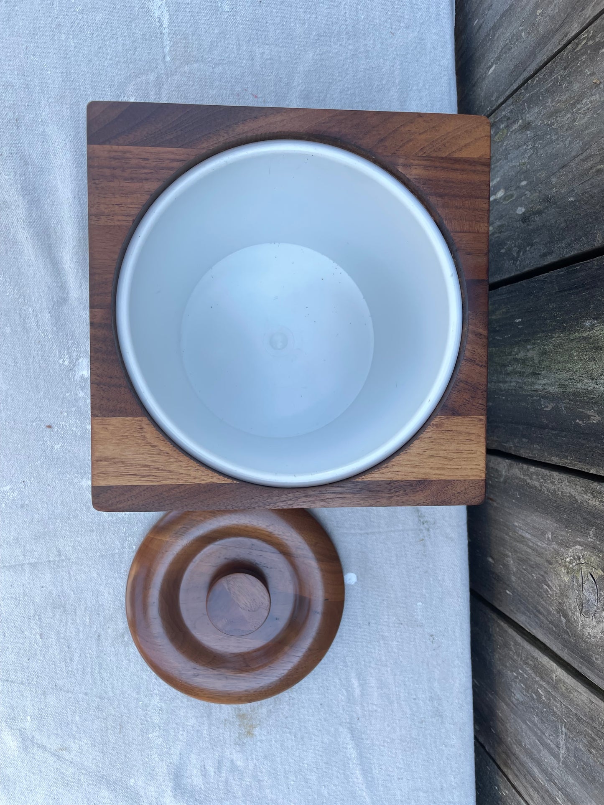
How broad is the round wooden lid?
1: 0.029 metres 2: 0.050 metres 3: 0.140 metres 4: 0.083 metres
Answer:
3
Measure the width of the walnut wood block at column 200, row 134 from the image.
1: 0.127 metres 2: 0.076 metres 3: 0.214 metres 4: 0.359 metres
Answer:
3
In the real world, how wide is the bowl rim?
1: 0.172 metres 2: 0.109 metres 3: 0.271 metres 4: 0.069 metres
Answer:
1
Compute the norm of the vector from the bowl rim at column 216, row 166 to the round wooden lid at column 235, row 600.
1: 0.252 metres 2: 0.173 metres
Answer:
1
How do the round wooden lid and the walnut wood block at column 200, row 134 compare, which is closer to the camera?
1: the walnut wood block 2: the round wooden lid
Answer:
1
